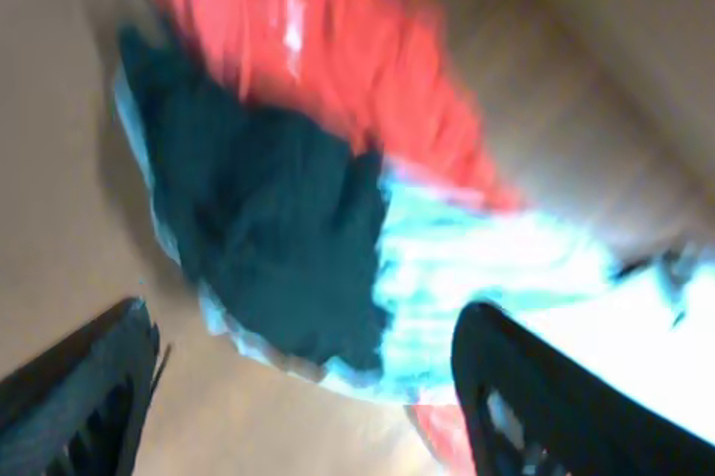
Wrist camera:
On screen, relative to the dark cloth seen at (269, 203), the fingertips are lower.
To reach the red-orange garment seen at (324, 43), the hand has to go right.
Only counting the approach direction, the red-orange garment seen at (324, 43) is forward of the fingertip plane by 12.8 inches.
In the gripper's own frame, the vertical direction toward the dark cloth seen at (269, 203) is down.
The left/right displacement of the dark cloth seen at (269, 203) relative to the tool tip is 1.0 inches to the left.
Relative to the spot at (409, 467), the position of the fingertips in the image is higher.
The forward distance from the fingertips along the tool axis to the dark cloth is 9.5 inches.
